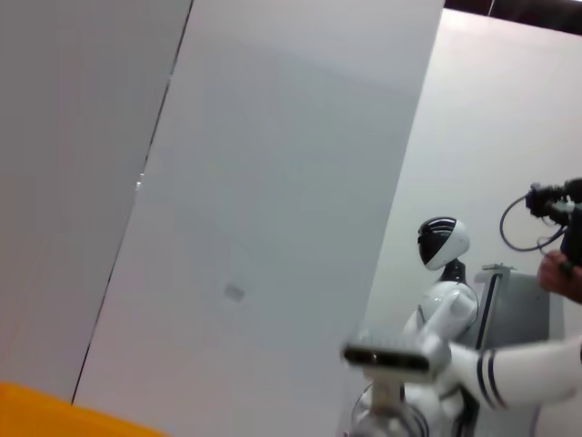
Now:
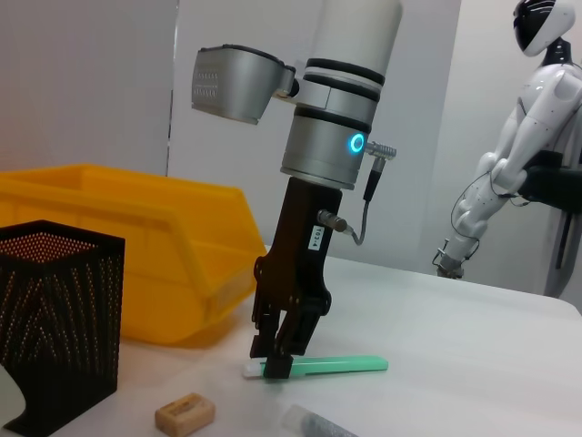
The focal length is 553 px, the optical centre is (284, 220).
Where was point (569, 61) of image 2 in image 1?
[464, 281]
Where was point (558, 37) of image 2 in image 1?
[455, 258]
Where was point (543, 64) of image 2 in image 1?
[441, 279]
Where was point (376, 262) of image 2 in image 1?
out of view
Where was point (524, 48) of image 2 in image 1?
[425, 263]
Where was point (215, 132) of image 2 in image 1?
[142, 342]
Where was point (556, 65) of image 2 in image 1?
[452, 282]
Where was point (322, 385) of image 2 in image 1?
out of view
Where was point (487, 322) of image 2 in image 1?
out of view
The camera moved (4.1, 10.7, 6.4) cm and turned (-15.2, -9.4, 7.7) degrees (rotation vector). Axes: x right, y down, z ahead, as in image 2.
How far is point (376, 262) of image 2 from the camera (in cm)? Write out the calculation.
In image 1: out of view, so can't triangulate
Depth ≈ 83.1 cm
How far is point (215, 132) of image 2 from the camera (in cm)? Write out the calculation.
In image 1: (142, 342)
Lens distortion: small
With the camera's turn undone = (142, 342) rotated by (15.2, 9.4, -7.7) degrees = (245, 203)
Parallax in y = 203 − 132 = 71 px
Pixels from centre = 203 − 220 = -17 px
Depth = (focal length × move down − pixels from centre × move ahead) ÷ parallax = (553 × 10.7 − (-17) × 6.4) ÷ 71 = (5917.1 − (-108.8)) ÷ 71 = 6025.9 ÷ 71 = 84.9 cm
